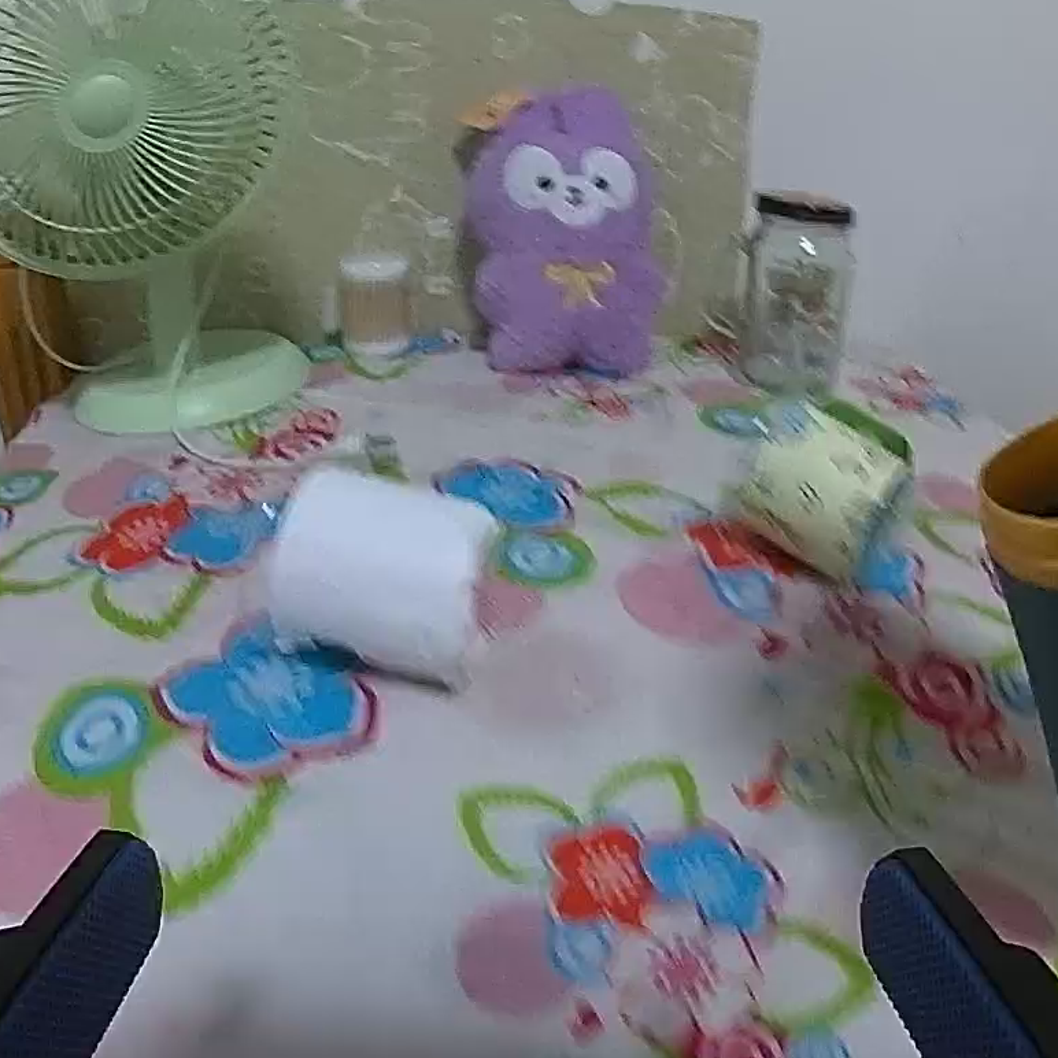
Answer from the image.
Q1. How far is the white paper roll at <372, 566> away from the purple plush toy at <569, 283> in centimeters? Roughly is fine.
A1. Just about 35 centimetres.

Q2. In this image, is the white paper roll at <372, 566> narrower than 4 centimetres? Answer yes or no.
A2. no

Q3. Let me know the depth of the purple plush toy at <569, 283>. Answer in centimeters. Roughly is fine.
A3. Looks like 55 centimetres.

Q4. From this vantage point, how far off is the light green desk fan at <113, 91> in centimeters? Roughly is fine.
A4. About 34 centimetres.

